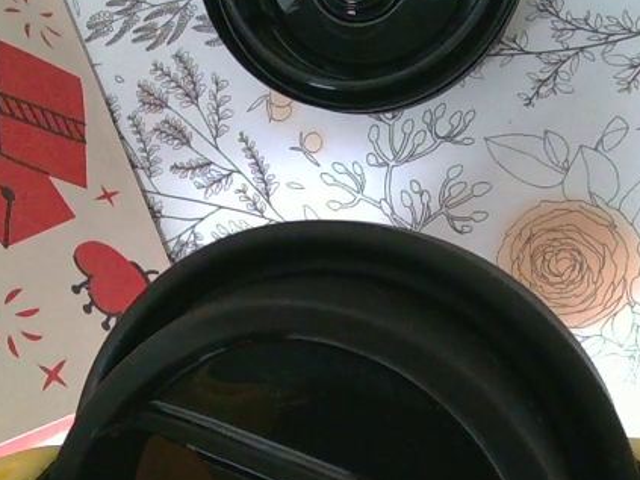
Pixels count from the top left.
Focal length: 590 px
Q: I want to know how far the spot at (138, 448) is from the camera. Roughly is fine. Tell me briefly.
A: The spot at (138, 448) is at a depth of 8 cm.
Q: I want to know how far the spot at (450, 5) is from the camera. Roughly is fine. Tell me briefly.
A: The spot at (450, 5) is at a depth of 16 cm.
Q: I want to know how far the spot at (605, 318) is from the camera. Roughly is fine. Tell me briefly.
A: The spot at (605, 318) is at a depth of 17 cm.
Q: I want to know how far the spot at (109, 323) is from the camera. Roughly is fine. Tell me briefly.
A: The spot at (109, 323) is at a depth of 19 cm.
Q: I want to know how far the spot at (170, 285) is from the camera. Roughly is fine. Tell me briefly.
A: The spot at (170, 285) is at a depth of 8 cm.
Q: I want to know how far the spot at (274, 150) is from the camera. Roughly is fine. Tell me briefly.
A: The spot at (274, 150) is at a depth of 21 cm.
